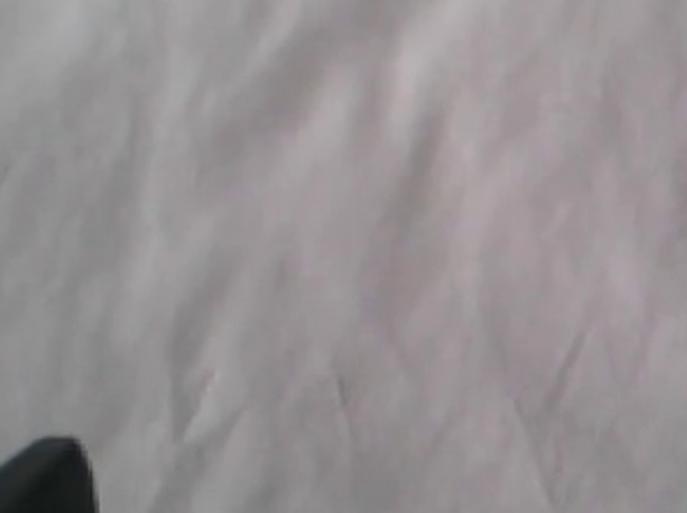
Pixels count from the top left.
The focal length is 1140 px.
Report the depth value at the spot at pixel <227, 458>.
Roughly 18.2 centimetres.
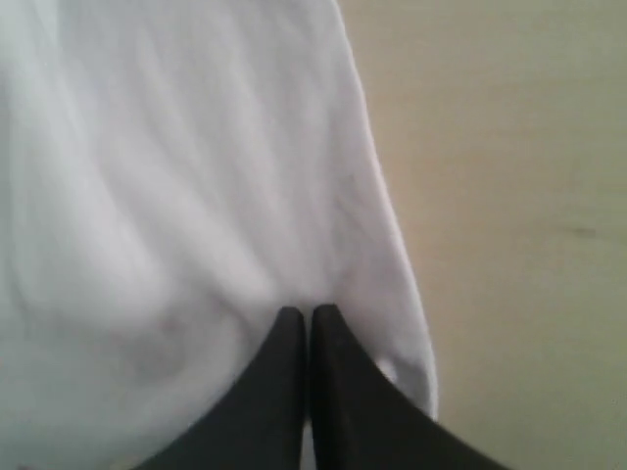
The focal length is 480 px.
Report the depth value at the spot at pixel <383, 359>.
Roughly 12.2 centimetres.
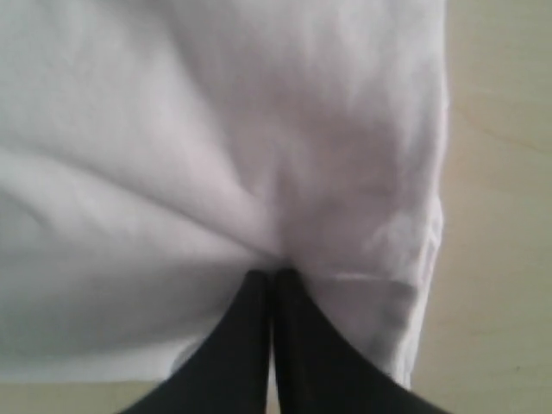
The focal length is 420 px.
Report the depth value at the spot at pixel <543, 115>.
Roughly 10.4 centimetres.
